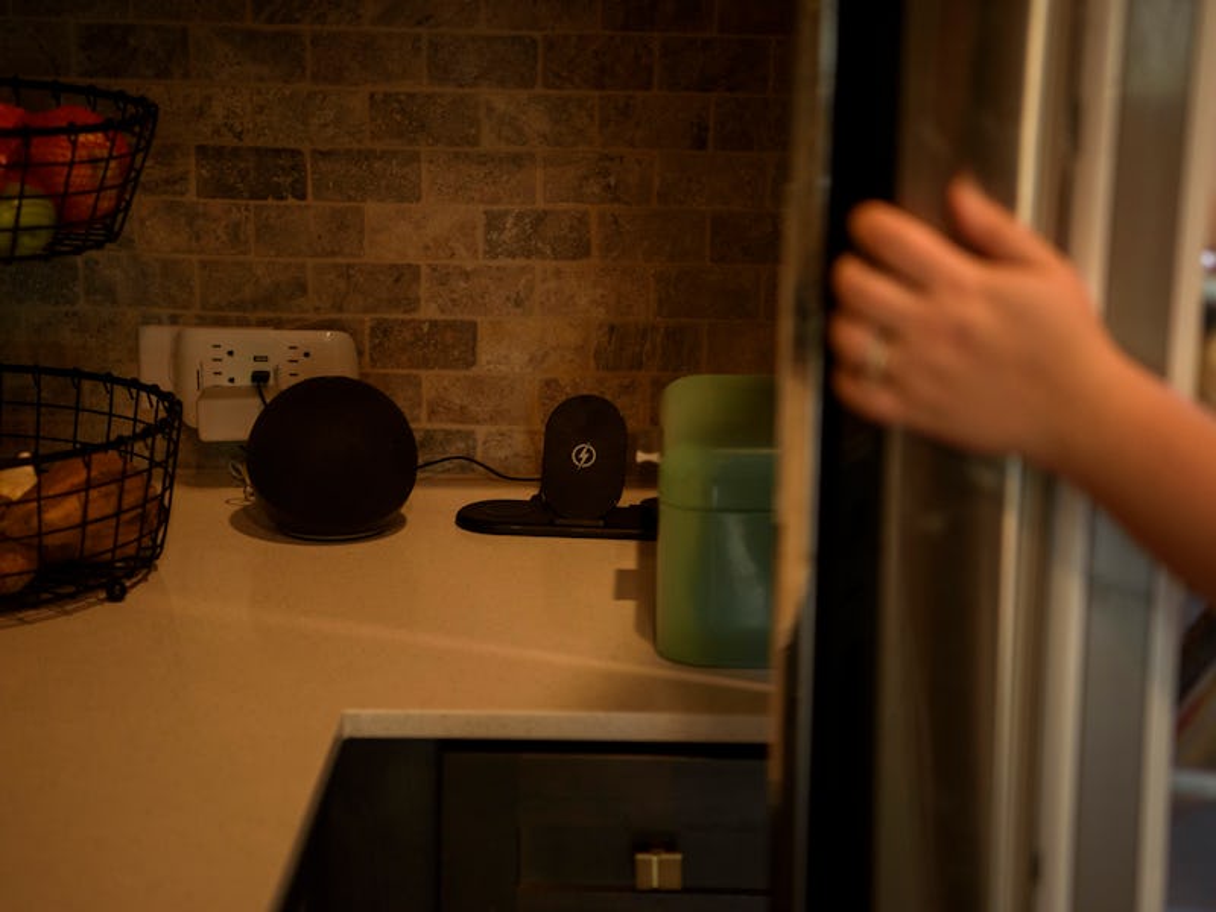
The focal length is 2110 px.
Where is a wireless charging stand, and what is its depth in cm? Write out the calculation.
Location: (573, 482)
Edges: (470, 531), (628, 446)
Span in pixels = √((628 - 470)² + (531 - 446)²) = 179 px
Physical span ≈ 15.1 cm
Distance from the camera = focal length · physical span / span in pixels = 2110 · 15.1 / 179 = 178.0 cm
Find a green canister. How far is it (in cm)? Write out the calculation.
Location: (716, 520)
Edges: (713, 666), (719, 374)
Span in pixels = √((719 - 713)² + (666 - 374)²) = 292 px
Physical span ≈ 20.4 cm
Distance from the camera = focal length · physical span / span in pixels = 2110 · 20.4 / 292 = 147.4 cm
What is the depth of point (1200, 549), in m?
1.04
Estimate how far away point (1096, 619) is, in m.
1.05
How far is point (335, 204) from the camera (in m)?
1.90
